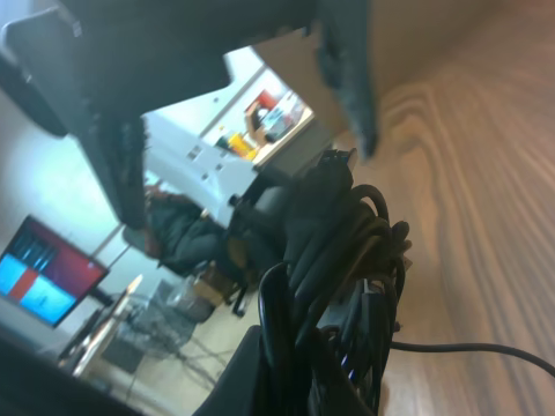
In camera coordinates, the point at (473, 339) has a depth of 276 mm.
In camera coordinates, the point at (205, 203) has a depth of 380 mm.
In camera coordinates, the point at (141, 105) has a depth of 178 mm.
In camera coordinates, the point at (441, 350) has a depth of 291 mm.
